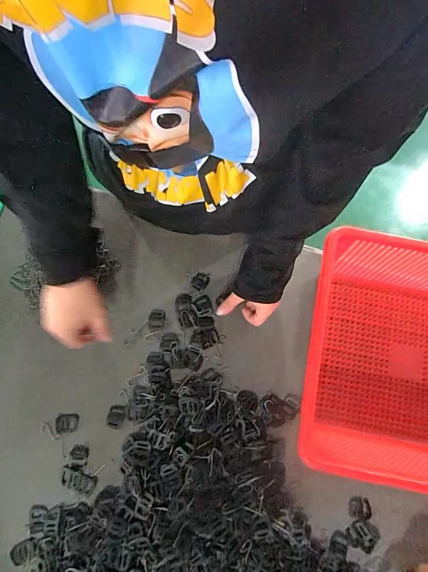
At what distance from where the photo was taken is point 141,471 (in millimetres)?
453

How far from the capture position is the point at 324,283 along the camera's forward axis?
0.408 metres

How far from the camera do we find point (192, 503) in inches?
16.96

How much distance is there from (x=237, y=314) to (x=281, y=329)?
2.97 inches

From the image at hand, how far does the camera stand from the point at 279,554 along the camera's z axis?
43.0 centimetres

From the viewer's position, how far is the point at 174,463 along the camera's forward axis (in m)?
0.453

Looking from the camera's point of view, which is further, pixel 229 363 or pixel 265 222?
pixel 229 363

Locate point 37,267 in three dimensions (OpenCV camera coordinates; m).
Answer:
(-0.296, -0.031, 0.530)

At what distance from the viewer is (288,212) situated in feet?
1.256

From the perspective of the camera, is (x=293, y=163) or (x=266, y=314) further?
(x=266, y=314)

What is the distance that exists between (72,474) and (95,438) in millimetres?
58

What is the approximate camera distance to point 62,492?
1.520ft

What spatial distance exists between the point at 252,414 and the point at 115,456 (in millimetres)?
214

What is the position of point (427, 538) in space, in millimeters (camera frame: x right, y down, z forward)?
(307, 363, 454)

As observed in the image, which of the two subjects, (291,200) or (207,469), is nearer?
(291,200)

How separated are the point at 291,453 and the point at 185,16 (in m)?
0.525

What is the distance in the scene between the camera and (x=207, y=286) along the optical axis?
526mm

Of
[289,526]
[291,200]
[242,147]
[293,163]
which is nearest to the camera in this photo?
[242,147]

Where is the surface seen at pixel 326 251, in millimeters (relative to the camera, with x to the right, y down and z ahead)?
(148, -45, 416)

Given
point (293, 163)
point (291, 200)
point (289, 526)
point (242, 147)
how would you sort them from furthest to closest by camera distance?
point (289, 526) → point (291, 200) → point (293, 163) → point (242, 147)

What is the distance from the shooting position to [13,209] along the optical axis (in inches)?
13.73

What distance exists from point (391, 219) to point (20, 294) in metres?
1.284

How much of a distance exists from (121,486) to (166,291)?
294 millimetres
